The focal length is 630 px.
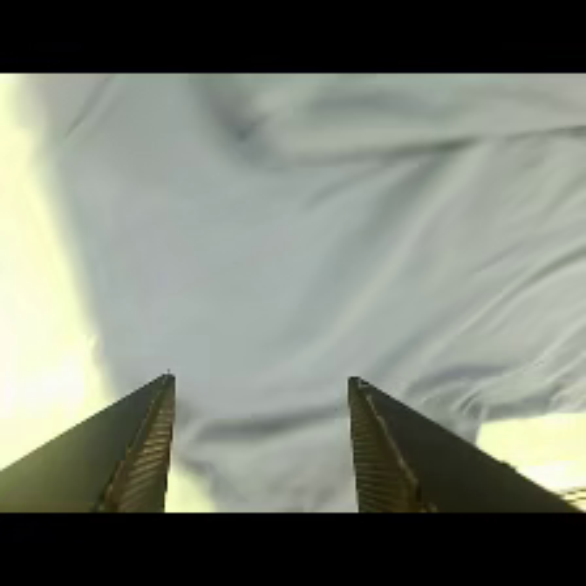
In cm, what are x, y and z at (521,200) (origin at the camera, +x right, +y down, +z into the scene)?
(12.9, -5.3, 32.5)

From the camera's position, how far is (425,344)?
14.31 inches

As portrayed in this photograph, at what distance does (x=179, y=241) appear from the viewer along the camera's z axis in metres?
0.260

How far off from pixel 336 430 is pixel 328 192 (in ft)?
0.544

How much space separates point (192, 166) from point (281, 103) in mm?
42

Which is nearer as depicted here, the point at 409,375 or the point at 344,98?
the point at 344,98

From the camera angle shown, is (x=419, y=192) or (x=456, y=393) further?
(x=456, y=393)

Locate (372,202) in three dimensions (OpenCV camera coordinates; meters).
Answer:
(0.046, -0.046, 0.288)

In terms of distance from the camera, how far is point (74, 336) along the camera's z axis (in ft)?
0.880

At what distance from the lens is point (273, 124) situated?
0.804ft

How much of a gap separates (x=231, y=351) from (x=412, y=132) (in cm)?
13.2

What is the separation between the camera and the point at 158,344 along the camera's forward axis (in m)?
0.288

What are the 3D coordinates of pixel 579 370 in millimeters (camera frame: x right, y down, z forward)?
(221, 48, 453)

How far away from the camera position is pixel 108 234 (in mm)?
246

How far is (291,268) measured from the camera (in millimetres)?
292

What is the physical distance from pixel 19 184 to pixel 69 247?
0.103ft

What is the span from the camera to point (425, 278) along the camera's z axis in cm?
33.1

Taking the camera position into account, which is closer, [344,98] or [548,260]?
[344,98]

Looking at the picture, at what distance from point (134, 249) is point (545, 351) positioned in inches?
11.61

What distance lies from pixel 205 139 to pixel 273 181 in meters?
0.036

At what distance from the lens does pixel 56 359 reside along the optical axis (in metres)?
0.272
